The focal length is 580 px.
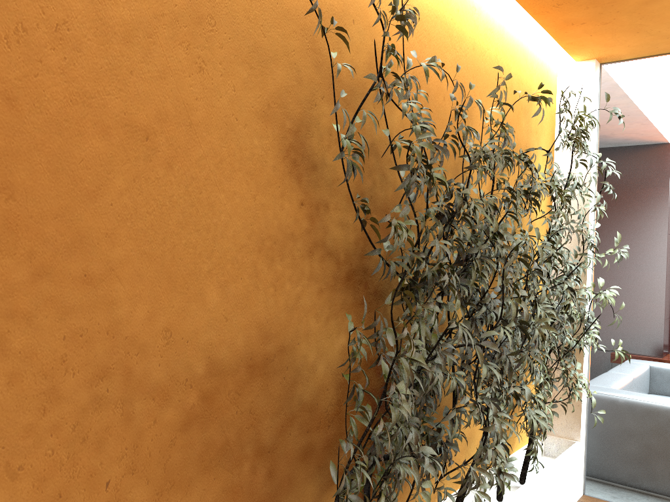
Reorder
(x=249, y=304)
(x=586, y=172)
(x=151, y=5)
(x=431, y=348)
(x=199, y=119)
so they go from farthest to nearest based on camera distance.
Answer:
(x=586, y=172) → (x=431, y=348) → (x=249, y=304) → (x=199, y=119) → (x=151, y=5)

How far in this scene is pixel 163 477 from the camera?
5.14ft

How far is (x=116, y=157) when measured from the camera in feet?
4.70

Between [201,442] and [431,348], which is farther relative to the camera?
[431,348]

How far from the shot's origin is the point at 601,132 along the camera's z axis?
6.10m

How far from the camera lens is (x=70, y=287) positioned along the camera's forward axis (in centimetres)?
135

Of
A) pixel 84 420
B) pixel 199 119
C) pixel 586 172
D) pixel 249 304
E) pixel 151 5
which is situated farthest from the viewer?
pixel 586 172

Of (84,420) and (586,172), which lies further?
(586,172)

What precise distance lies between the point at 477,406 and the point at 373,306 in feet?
1.90

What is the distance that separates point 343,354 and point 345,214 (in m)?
0.53

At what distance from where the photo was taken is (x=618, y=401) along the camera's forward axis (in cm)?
420

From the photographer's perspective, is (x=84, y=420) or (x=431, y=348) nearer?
(x=84, y=420)

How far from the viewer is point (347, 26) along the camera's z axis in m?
2.16

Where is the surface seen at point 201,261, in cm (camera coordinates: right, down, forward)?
(-38, 3, 165)

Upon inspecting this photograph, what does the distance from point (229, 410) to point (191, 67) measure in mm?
1004

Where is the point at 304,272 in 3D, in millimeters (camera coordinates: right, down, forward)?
(-105, 73, 2004)

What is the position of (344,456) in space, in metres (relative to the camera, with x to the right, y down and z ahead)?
(0.04, 0.79, 2.22)

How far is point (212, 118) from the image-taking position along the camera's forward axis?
166 cm

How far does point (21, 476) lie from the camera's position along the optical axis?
128 centimetres

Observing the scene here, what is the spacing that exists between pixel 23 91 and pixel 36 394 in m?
0.67

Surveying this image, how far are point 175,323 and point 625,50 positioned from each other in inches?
139

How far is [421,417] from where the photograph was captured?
2341mm

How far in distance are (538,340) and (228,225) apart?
53.3 inches
